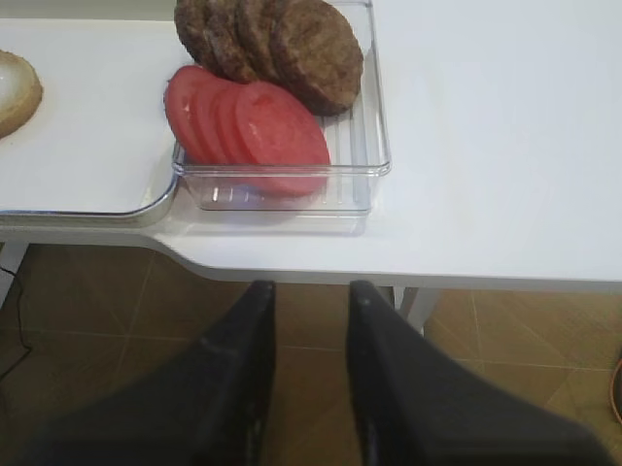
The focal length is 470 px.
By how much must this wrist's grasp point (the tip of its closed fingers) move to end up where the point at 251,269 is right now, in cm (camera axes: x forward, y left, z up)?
(17.1, 3.8, -0.7)

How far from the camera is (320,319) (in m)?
1.107

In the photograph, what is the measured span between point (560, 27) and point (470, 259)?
27.5cm

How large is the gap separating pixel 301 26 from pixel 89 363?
3.205ft

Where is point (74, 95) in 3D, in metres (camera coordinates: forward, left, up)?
(0.379, 0.190, 0.097)

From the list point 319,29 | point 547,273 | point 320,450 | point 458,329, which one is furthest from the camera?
point 458,329

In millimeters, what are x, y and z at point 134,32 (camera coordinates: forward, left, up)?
(423, 158, 164)

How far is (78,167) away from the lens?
0.340 m

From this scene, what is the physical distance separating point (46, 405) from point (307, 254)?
971mm

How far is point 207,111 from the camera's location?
0.987 ft

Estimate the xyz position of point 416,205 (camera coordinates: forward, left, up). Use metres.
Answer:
(0.326, -0.071, 0.009)

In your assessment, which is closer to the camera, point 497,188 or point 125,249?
point 497,188

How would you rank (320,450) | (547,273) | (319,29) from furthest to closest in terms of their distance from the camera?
(320,450) → (319,29) → (547,273)

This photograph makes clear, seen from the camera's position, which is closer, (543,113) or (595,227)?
(595,227)

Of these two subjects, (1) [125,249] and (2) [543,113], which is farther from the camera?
(1) [125,249]

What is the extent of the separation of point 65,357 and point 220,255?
3.137ft

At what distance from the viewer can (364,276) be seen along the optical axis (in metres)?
0.296

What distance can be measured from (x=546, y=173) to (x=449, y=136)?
0.242ft

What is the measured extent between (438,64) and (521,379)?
0.859 metres

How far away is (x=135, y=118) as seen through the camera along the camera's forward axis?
366 mm

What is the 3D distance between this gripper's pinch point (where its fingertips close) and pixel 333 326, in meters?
1.001

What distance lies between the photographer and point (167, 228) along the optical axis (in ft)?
1.004

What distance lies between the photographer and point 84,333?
1094 millimetres

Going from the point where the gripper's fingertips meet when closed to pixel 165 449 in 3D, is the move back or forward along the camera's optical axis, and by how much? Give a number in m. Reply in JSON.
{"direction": "back", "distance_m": 0.073}

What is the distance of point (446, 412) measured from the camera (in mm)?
60

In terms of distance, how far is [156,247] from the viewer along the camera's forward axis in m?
0.305

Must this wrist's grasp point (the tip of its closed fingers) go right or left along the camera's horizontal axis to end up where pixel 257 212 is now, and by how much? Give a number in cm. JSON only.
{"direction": "left", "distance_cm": 3.8}
